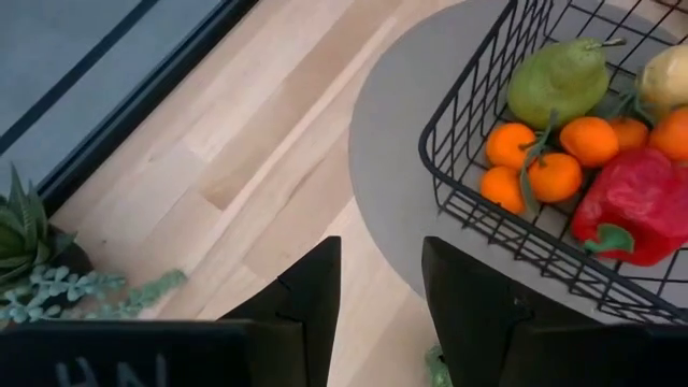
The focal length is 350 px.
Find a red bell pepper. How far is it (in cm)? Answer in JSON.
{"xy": [629, 225], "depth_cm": 25.4}
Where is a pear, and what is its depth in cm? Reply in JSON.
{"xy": [560, 81], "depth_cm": 27.9}
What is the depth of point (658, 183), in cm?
25.8
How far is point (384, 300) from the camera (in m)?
0.312
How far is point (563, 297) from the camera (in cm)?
30.2
